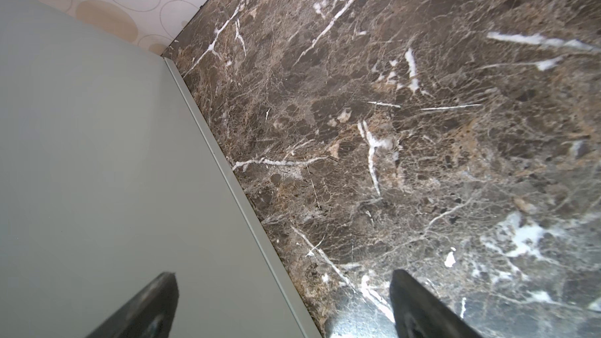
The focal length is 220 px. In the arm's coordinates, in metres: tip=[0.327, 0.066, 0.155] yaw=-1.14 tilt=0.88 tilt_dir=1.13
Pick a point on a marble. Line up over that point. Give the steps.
Marble: pixel (394, 88)
Going straight down, the gripper lands at: (375, 234)
Gap right in the image: about 0.028 m
Gap up in the image: about 0.127 m
Image right, in the arm's axes = (cos(yaw), sin(yaw)) = (cos(-1.14), sin(-1.14)) = (0.418, -0.909)
Image up, in the arm's axes = (-sin(yaw), cos(yaw)) = (0.909, 0.418)
Move = gap right * image right + gap up * image up = 0.028 * (0.418, -0.909) + 0.127 * (0.909, 0.418) = (0.127, 0.028) m
New position = tip + move = (0.327, 0.066) + (0.127, 0.028) = (0.454, 0.094) m
Length of the move = sqrt(0.127^2 + 0.028^2) = 0.130 m
Lined up before moving (within 0.02 m)? 0.130 >= 0.02, so no
